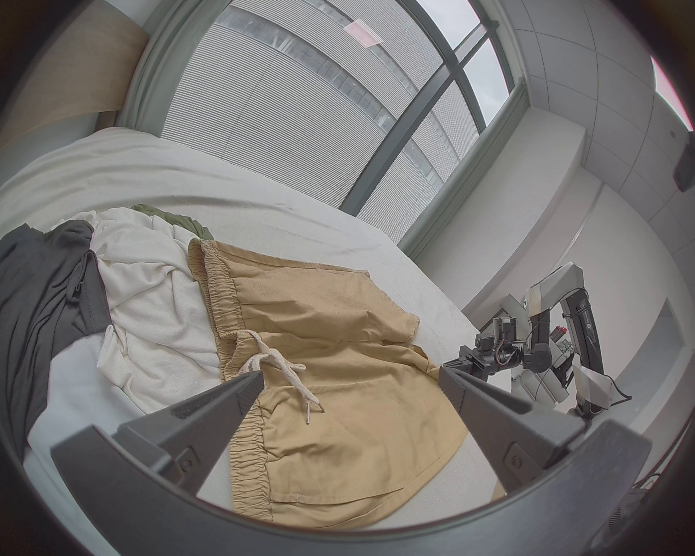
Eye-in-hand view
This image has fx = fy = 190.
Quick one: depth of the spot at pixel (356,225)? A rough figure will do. about 112 cm
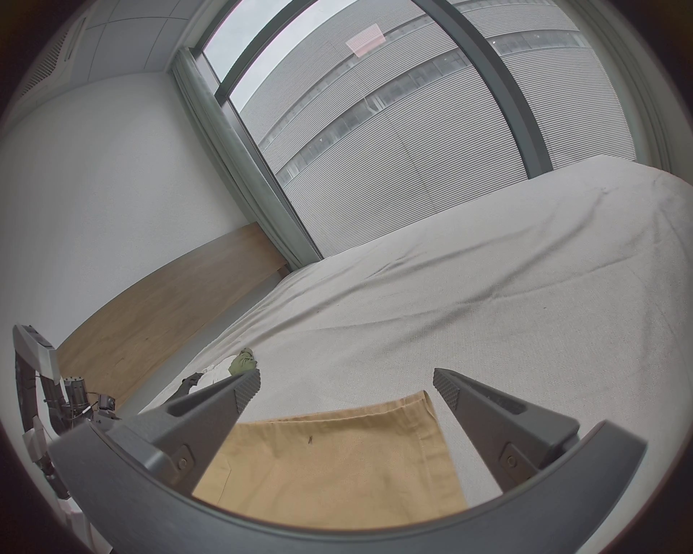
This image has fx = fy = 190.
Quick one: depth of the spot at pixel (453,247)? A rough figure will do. about 38 cm
